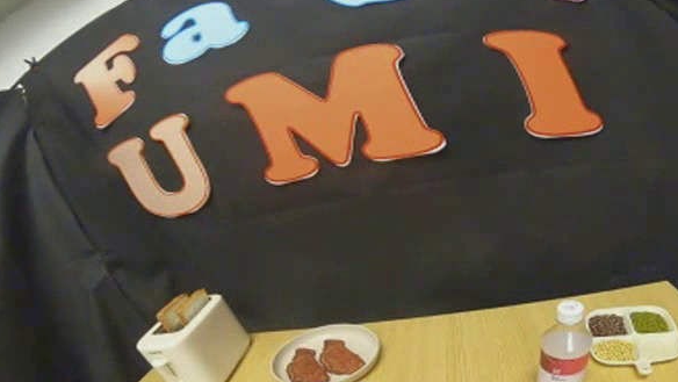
Input: Range to the white toaster at (193, 340)? Measure in cm. Format: JSON
Output: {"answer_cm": 53.7}
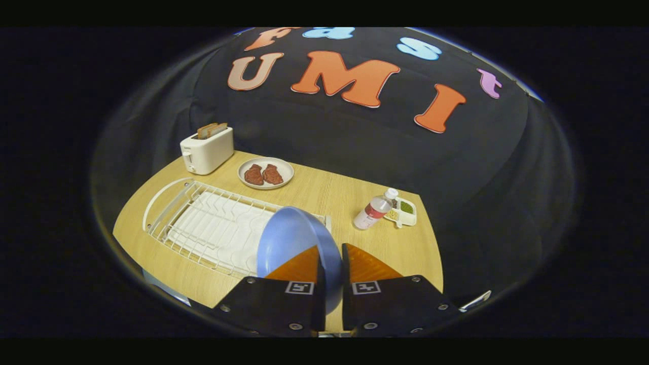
Input: Range to the toaster at (207, 149)? Measure in cm. Format: JSON
Output: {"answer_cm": 40.0}
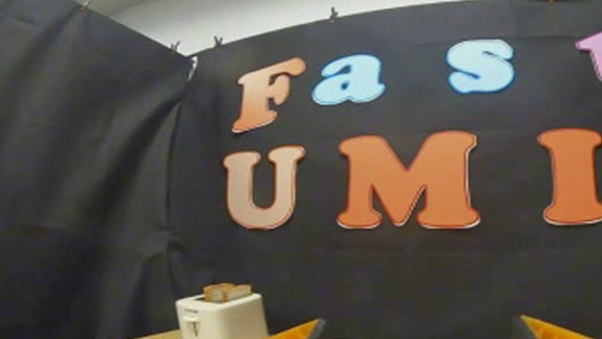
Input: Range to point (581, 61)? Measure in cm. Format: JSON
Output: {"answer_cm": 67.1}
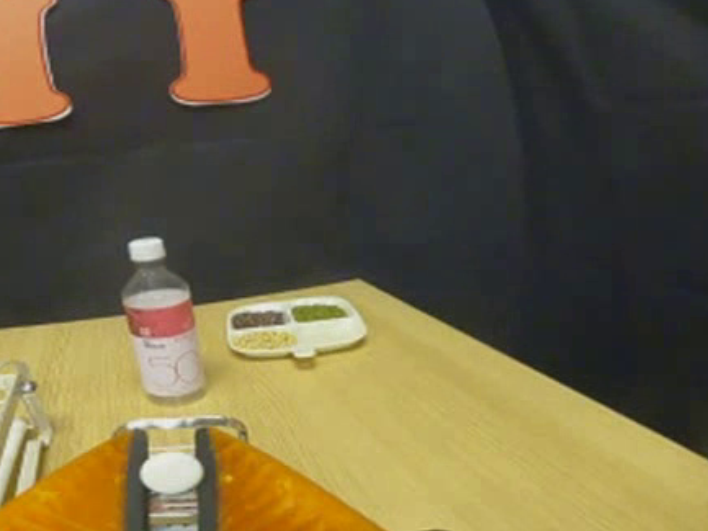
Input: Range to the orange basket at (286, 500)? Measure in cm. Format: JSON
Output: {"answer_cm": 10.5}
